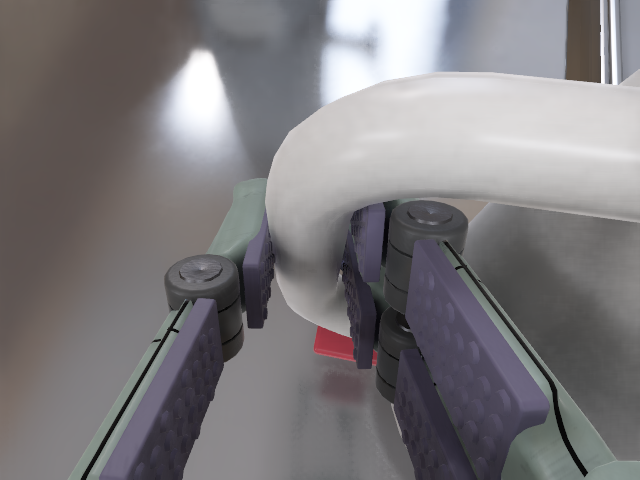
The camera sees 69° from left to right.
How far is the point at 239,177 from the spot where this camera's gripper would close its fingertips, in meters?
0.206

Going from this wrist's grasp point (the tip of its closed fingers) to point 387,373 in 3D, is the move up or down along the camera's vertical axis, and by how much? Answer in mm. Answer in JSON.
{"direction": "down", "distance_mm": 31}

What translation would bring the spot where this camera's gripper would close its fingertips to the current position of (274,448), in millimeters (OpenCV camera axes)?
(-22, 113, 119)

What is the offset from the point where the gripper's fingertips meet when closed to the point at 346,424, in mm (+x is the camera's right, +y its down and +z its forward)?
(17, 102, 124)

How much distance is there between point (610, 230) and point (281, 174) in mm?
58

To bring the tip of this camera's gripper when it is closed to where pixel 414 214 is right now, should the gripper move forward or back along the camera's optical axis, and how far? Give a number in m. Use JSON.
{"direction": "back", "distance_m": 0.042}

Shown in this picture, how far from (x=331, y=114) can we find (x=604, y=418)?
0.236 feet

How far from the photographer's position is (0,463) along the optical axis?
24.7cm

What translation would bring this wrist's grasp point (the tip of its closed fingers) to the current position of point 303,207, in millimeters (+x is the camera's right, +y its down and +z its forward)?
(-1, -4, -42)

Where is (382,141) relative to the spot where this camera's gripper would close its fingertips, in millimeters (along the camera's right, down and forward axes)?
(12, -13, -60)

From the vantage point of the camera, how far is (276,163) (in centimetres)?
9.0

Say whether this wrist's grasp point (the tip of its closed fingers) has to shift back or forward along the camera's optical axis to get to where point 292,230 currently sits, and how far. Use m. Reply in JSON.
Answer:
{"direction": "back", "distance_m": 0.032}

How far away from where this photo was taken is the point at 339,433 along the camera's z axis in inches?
9.94

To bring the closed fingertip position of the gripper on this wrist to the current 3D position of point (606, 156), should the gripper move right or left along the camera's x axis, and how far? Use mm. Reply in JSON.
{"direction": "right", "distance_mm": 42}

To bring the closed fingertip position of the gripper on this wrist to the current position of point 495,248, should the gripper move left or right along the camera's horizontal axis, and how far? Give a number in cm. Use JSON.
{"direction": "right", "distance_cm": 4.6}

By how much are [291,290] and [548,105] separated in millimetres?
88

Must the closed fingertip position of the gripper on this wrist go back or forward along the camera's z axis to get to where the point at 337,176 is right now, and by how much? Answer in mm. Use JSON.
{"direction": "back", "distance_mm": 53}

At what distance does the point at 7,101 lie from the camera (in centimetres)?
35.7

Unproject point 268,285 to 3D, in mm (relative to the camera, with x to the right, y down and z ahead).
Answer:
(-13, 12, 118)

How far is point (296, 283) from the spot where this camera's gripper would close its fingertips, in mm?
14
